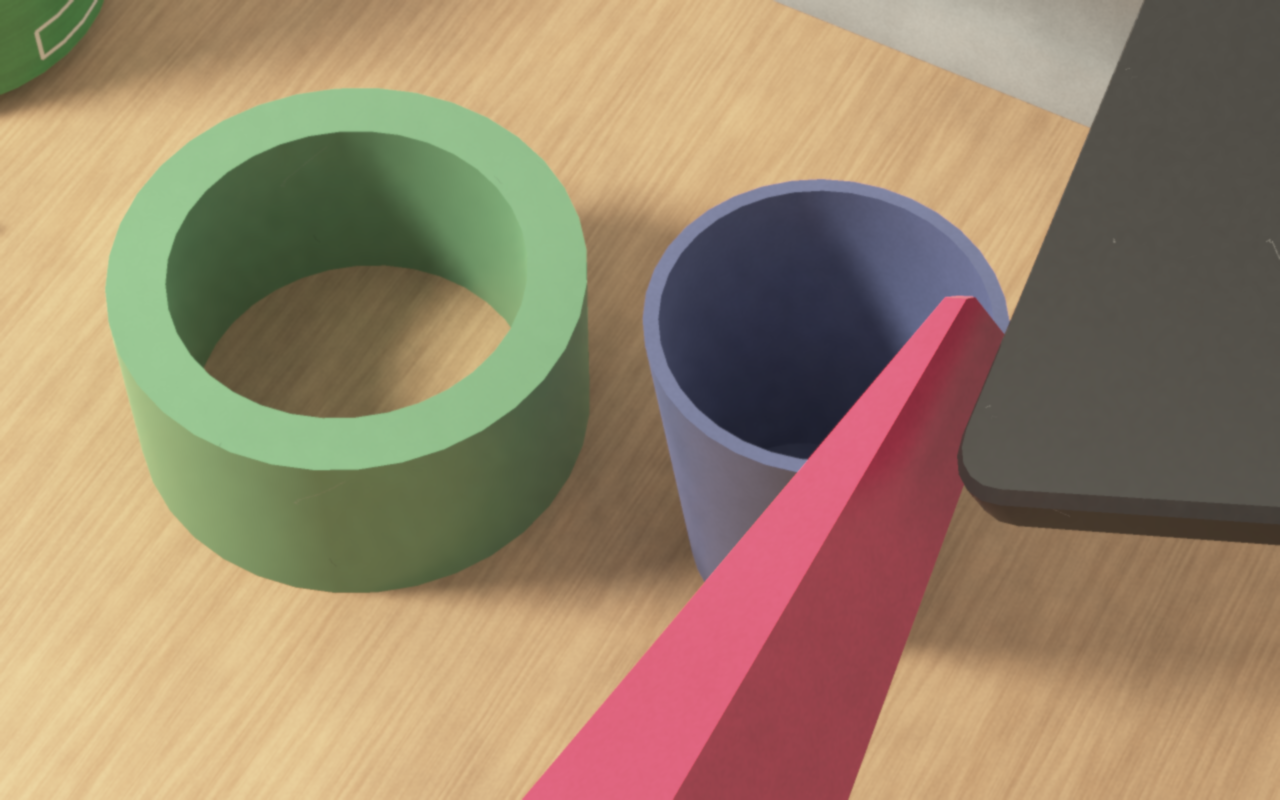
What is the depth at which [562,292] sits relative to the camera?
0.576 meters

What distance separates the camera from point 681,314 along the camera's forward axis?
0.552 meters

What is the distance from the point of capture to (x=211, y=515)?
22.87 inches

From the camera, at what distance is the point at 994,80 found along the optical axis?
0.715 metres

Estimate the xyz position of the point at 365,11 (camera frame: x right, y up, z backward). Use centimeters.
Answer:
(-6.8, 9.7, -68.6)

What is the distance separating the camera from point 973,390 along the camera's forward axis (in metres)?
0.373

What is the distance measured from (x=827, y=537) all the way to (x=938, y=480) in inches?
0.94

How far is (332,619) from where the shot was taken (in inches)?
23.08

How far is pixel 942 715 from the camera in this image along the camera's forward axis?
0.573 meters

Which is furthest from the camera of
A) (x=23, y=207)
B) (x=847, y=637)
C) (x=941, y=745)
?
(x=23, y=207)

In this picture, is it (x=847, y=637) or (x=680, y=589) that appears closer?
(x=847, y=637)

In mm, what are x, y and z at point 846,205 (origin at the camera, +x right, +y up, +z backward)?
(42, 39, -554)

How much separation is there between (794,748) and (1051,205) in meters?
0.323

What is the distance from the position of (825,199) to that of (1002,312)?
0.045 meters

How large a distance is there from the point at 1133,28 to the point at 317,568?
254mm

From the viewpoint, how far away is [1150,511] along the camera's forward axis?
1.104 ft

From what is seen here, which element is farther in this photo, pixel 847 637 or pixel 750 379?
pixel 750 379

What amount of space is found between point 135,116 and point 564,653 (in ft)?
0.598

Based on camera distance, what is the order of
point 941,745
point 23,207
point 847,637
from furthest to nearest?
point 23,207
point 941,745
point 847,637

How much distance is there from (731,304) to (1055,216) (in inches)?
7.76

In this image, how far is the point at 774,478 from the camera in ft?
1.702

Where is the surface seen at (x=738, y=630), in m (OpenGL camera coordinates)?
(0.012, -0.029, -0.349)
